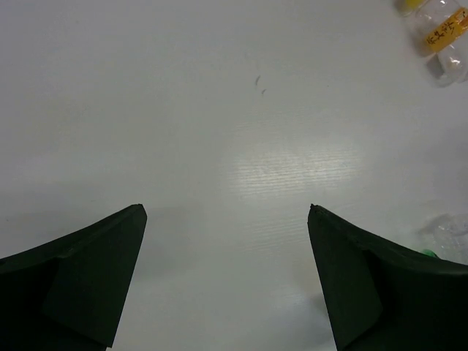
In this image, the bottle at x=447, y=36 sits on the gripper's right.
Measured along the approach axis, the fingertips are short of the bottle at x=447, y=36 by 12.5 in.
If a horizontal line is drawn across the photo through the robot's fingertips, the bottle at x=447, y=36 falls above it.
